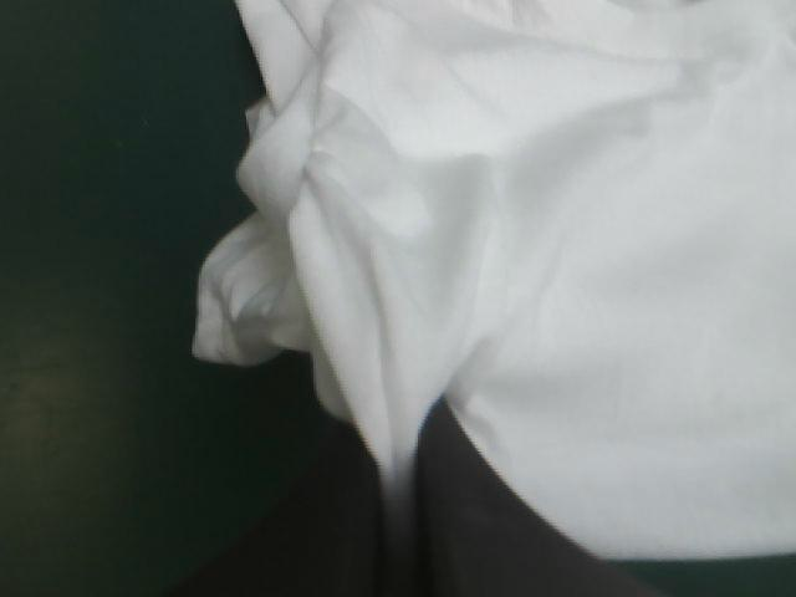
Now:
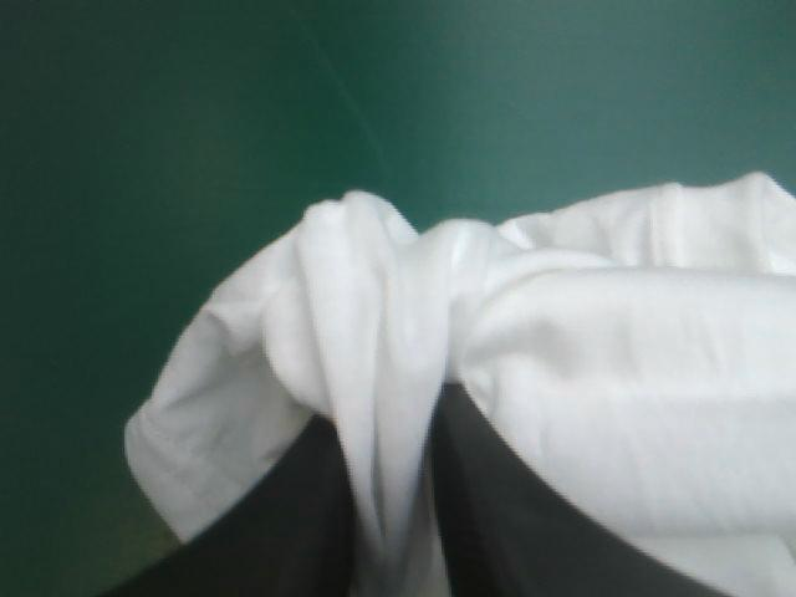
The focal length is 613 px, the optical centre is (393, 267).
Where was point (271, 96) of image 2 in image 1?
out of view
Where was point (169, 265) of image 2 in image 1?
out of view
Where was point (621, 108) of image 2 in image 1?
out of view
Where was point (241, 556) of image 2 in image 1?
on the gripper
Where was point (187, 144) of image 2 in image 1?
out of view
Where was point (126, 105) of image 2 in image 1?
out of view
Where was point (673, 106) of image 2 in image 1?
out of view
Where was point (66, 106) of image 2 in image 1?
out of view
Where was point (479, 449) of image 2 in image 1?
on the gripper
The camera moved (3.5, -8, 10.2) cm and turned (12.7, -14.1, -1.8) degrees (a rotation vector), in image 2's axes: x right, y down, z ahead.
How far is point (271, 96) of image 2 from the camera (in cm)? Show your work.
In image 1: out of view, so can't triangulate
Depth by eye ≈ 20.0 cm
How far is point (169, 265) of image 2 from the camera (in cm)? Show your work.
In image 1: out of view, so can't triangulate
Depth by eye ≈ 18.8 cm
